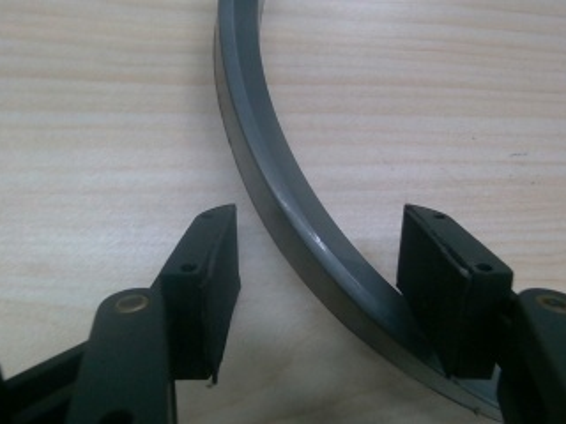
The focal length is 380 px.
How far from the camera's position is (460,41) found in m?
0.143

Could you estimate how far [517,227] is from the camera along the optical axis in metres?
0.126

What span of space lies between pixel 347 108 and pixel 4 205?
0.106m

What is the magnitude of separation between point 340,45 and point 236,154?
60mm

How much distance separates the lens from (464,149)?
0.131 meters

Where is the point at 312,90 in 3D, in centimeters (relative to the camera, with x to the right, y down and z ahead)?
(1.0, -4.1, 12.8)

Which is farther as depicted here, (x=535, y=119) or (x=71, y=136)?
(x=535, y=119)

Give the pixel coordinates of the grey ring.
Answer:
(298, 219)

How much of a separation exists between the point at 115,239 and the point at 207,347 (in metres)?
0.054

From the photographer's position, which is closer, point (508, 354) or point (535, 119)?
point (508, 354)

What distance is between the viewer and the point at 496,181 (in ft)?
0.425

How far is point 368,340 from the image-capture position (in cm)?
9.2

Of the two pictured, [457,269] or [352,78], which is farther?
[352,78]

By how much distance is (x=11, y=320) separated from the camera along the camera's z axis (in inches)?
3.79

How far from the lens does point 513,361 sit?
0.207 feet

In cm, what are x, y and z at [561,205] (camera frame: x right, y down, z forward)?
(9.6, -0.2, 13.1)

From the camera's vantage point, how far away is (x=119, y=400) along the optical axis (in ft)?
0.145
